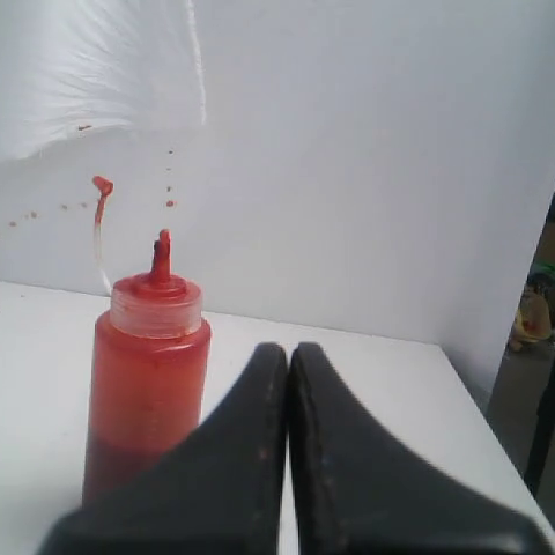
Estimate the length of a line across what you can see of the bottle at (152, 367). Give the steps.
Actual span ≈ 6.8 cm
Edge pixels: (93, 363), (206, 371)
Apparent span = √((206 - 93)² + (371 - 363)²) = 113 px
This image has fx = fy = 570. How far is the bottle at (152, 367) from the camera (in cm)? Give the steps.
Depth = focal length × actual span / apparent span = 570 × 6.8 / 113 = 34.3 cm
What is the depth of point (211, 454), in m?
0.074
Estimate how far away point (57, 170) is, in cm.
69.4
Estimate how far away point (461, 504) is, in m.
0.060
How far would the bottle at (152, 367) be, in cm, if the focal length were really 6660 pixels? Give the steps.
Depth = focal length × actual span / apparent span = 6660 × 6.8 / 113 = 400.8 cm
